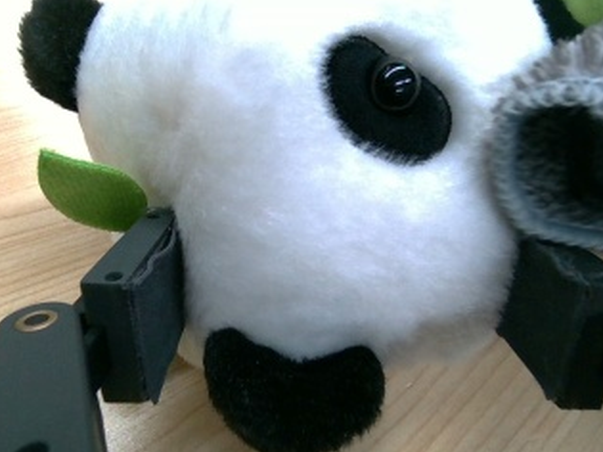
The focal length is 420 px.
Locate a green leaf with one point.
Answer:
(90, 188)

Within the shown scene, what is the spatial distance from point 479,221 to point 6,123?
0.595 ft

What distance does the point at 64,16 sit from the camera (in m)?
0.090

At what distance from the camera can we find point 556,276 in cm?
7.3

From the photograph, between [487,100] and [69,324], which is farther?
[487,100]

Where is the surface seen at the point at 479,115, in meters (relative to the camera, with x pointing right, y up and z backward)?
(0.036, 0.022, -0.084)

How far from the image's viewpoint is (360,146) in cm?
8.0

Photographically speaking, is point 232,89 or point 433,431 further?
point 433,431

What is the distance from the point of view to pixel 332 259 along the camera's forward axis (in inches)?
3.13

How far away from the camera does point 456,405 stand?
13.9cm

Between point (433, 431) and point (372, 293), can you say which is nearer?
point (372, 293)

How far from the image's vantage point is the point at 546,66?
0.272 feet

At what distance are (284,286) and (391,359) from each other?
0.100 ft

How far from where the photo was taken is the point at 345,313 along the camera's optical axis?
82 millimetres

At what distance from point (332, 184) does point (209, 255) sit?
2.6 centimetres

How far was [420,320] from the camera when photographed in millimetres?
88

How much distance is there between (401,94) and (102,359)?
73 mm

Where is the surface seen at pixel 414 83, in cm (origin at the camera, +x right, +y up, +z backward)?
(2.2, 2.8, -8.2)
